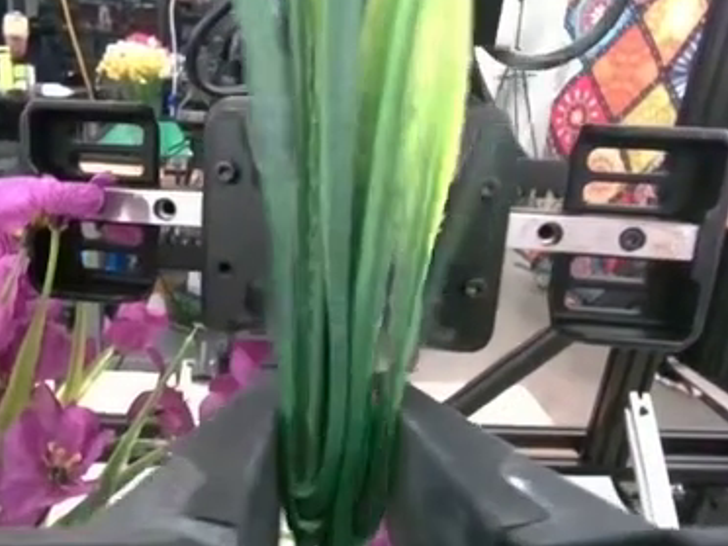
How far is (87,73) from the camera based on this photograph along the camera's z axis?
12.584 feet

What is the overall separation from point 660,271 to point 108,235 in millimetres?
143

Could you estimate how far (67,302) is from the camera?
0.157 meters

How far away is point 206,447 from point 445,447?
0.029 metres

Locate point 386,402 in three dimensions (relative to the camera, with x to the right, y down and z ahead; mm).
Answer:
(3, 19, 92)

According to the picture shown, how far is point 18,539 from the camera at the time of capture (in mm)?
33

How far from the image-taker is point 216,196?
0.522 feet

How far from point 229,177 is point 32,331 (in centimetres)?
6.5

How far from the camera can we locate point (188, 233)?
16.7 centimetres

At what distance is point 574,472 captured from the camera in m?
0.694

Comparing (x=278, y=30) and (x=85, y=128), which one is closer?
(x=278, y=30)

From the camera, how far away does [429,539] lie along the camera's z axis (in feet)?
0.252

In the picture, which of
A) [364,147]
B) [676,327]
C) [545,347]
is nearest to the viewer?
[364,147]

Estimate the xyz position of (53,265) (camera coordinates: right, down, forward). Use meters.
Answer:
(-0.079, -0.002, 0.151)

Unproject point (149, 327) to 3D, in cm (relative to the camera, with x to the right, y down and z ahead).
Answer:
(-5.9, 1.5, 16.8)

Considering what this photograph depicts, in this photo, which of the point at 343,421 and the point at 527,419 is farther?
the point at 527,419

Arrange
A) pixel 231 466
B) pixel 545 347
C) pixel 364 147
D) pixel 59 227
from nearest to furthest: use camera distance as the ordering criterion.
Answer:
1. pixel 231 466
2. pixel 364 147
3. pixel 59 227
4. pixel 545 347

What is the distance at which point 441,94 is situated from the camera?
93 millimetres

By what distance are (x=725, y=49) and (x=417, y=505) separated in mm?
605

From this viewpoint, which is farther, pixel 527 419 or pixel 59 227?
pixel 527 419

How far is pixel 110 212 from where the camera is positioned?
0.154m

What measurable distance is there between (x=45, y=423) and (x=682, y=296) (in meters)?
0.168
